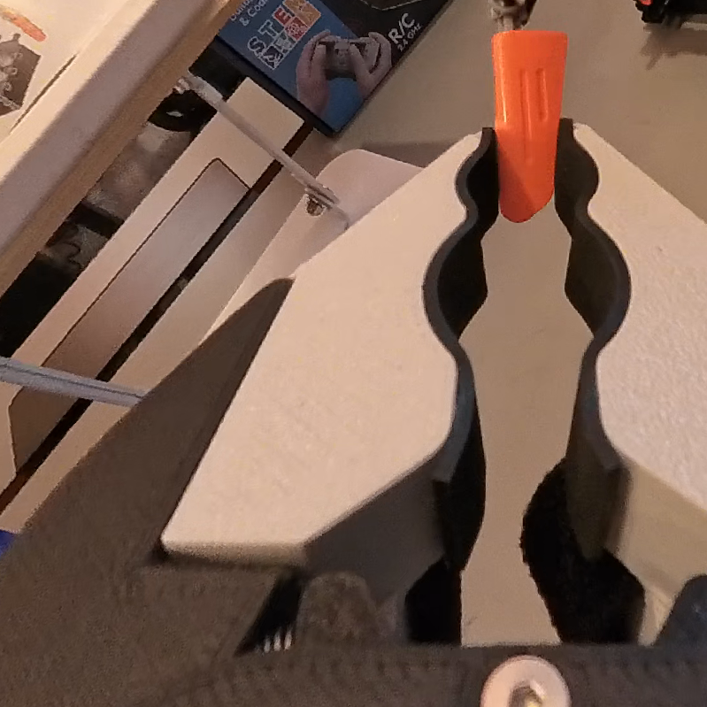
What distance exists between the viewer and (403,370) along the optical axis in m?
0.08

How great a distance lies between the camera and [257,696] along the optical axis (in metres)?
0.06

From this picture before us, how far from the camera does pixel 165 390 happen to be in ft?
0.29

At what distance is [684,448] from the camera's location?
69 mm

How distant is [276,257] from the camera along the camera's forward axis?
47.7 cm

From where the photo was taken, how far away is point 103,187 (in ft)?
9.36

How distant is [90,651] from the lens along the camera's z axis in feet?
0.22

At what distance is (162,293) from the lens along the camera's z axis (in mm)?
577
